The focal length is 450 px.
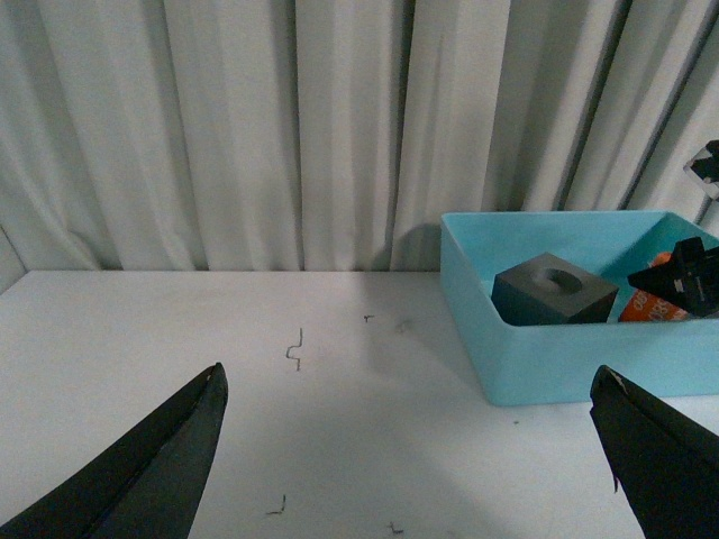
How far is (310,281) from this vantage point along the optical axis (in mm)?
612

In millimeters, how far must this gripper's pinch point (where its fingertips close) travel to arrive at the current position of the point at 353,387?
356

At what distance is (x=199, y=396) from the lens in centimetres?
8.6

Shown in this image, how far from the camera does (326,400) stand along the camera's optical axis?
43.3cm

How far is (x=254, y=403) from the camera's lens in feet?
1.403

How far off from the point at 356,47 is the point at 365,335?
0.309 meters

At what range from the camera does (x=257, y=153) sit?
524 millimetres

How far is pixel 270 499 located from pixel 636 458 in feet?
1.042

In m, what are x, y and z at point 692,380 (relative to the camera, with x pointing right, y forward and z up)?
(0.316, 0.421, -0.099)

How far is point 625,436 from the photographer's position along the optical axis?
8.8 centimetres

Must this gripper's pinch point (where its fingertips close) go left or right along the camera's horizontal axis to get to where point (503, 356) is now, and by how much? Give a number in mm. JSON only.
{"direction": "right", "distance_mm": 116}

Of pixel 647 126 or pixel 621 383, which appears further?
pixel 647 126

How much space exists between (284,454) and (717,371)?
404 mm

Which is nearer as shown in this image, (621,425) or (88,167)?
(621,425)

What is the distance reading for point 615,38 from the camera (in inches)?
19.16

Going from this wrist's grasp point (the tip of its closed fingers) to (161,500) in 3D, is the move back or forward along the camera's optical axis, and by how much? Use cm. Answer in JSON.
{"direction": "back", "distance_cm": 2.8}

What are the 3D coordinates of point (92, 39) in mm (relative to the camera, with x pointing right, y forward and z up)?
(-269, 447, 238)

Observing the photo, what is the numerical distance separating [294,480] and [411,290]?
0.994 ft

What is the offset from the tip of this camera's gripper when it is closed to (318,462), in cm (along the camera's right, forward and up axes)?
(-4.3, 27.3, -13.4)

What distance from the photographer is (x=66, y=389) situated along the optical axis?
44.0 centimetres

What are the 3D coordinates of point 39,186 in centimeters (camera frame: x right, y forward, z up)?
(-39.3, 54.6, 11.0)

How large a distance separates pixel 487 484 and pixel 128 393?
342mm

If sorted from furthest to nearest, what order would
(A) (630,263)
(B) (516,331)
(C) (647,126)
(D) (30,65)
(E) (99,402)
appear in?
(A) (630,263), (C) (647,126), (D) (30,65), (E) (99,402), (B) (516,331)

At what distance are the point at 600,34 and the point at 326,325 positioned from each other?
1.427ft

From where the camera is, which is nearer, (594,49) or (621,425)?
(621,425)

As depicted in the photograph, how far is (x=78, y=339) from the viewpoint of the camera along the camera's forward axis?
0.501 meters

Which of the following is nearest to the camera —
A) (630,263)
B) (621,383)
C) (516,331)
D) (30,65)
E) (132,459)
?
(132,459)
